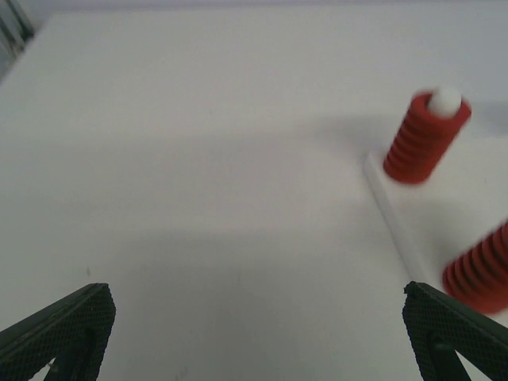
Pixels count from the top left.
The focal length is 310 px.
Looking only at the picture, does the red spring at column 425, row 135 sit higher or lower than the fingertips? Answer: Higher.
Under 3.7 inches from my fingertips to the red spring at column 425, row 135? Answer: No.
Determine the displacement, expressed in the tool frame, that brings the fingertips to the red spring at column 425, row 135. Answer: Right by 3.6 inches, up by 1.2 inches, forward by 3.6 inches.
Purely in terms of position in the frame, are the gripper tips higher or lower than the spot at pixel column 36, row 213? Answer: Lower.
